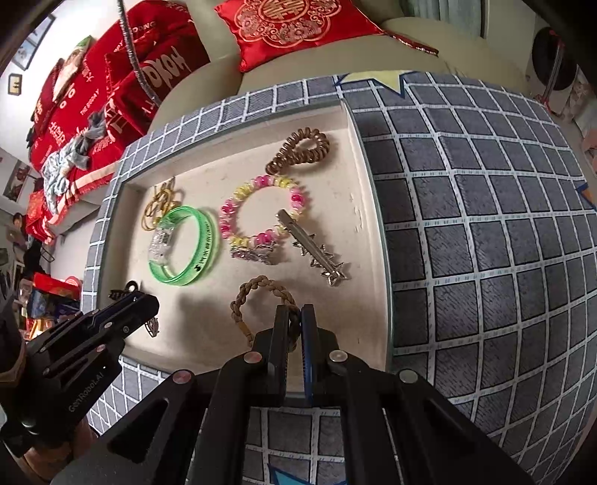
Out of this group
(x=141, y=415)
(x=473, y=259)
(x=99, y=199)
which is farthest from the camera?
(x=99, y=199)

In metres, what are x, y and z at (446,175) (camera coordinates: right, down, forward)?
(0.125, -0.065, 0.149)

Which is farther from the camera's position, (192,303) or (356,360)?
(192,303)

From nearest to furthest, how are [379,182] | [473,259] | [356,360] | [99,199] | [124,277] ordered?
[356,360]
[473,259]
[379,182]
[124,277]
[99,199]

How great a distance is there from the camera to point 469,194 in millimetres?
138

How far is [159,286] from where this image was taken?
20.1cm

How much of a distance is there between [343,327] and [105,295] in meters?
0.264

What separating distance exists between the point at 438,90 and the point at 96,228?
1.793 ft

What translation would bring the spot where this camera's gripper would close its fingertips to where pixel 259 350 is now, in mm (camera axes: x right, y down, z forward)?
(-15, 3, -41)

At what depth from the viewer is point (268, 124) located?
184mm

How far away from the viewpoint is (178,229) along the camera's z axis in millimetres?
211

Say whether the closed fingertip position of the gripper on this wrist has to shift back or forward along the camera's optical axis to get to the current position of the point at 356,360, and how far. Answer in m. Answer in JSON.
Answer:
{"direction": "back", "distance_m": 0.051}

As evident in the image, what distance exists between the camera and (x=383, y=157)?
170 mm

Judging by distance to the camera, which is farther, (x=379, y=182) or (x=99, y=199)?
(x=99, y=199)

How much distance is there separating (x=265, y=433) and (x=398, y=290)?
147 mm

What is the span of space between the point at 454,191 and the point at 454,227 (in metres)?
0.032

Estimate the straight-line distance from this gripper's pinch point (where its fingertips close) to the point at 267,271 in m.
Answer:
0.051

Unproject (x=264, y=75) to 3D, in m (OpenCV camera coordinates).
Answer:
(-0.069, -0.446, 0.439)

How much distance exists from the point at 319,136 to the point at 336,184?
48 mm

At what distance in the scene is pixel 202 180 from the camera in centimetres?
22.1

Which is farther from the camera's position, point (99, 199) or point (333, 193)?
point (99, 199)

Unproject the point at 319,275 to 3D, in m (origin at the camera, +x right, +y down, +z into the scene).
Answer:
(0.019, 0.015, 0.157)

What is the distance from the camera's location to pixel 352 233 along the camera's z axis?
15.9cm

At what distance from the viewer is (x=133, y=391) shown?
185mm

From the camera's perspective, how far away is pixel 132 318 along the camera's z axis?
12.9 cm

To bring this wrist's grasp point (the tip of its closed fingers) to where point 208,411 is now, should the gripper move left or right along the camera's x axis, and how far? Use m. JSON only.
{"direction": "left", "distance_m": 0.026}
